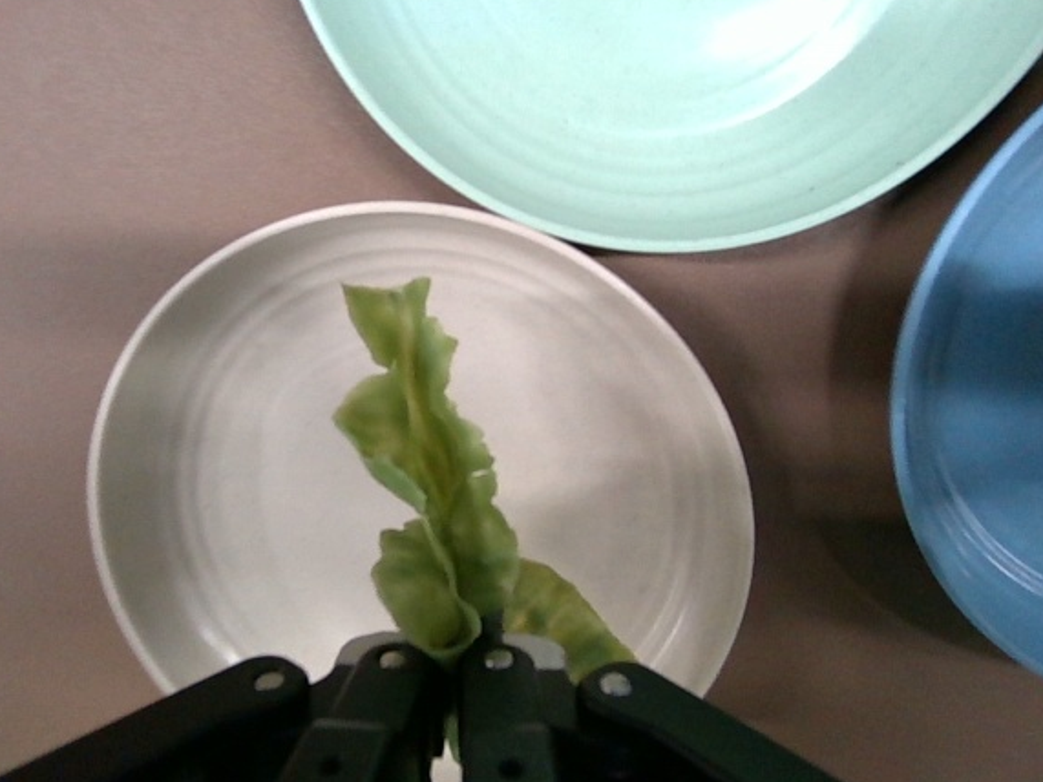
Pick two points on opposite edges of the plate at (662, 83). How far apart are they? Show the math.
True span ≈ 15.7 cm
Opposite edges: (347, 83), (1014, 83)
Apparent span = 1014 - 347 = 667 px
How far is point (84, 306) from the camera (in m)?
0.230
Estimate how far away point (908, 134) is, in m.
0.173
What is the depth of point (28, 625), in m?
0.261
